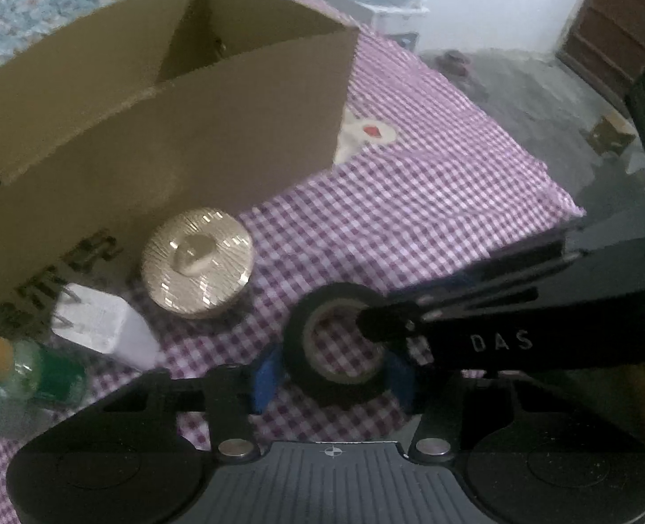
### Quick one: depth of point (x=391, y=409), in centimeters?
It's roughly 16.2 centimeters from the lens.

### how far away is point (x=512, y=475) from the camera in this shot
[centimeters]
4.4 centimeters.

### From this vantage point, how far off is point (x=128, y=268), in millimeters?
Somewhere near 169 millimeters.

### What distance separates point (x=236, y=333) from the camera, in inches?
6.8 inches.

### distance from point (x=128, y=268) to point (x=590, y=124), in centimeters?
It's about 221.4 centimeters.

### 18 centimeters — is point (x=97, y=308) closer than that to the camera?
yes

